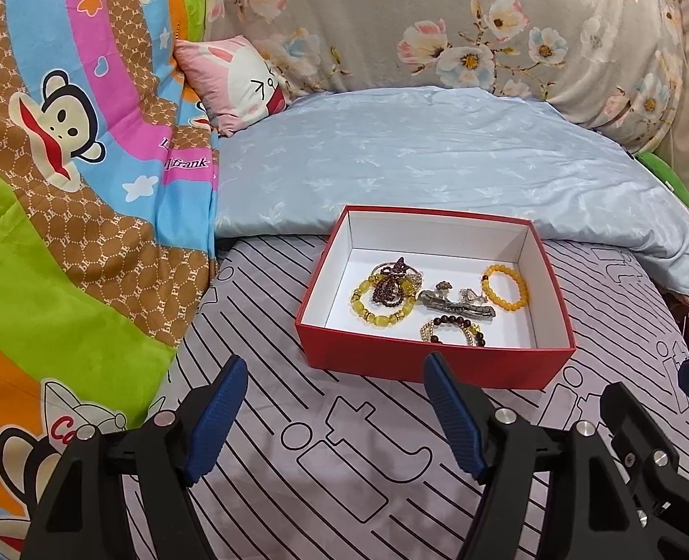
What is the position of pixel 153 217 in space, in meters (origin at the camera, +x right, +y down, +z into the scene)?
(-0.280, -0.091, 0.370)

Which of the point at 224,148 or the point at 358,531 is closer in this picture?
the point at 358,531

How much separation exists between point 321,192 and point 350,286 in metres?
0.167

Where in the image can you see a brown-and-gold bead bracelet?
(453, 331)

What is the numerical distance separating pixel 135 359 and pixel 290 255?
24.0 cm

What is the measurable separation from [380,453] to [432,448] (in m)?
0.042

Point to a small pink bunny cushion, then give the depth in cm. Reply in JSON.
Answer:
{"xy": [236, 81], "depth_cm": 68.7}

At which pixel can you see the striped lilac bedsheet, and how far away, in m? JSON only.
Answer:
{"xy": [343, 487], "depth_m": 0.189}

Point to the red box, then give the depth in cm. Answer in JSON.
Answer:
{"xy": [398, 359], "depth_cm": 22.5}

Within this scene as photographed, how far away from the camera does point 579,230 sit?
0.344 m

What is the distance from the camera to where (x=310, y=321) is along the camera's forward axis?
25.9cm

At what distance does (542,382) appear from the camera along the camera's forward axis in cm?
21.2

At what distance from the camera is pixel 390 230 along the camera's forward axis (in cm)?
36.0

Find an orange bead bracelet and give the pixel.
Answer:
(505, 288)

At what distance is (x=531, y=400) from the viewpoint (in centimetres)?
21.7

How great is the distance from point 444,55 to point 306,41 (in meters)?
0.483

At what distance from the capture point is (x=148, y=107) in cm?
46.4

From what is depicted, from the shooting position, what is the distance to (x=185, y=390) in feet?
0.825

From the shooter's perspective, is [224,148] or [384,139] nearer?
[384,139]

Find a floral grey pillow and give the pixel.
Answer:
(455, 23)

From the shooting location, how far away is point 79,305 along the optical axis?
0.755 feet

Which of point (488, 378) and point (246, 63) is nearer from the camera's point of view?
point (488, 378)

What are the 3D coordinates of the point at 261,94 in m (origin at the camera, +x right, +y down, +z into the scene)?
(-0.251, -0.574, 0.777)
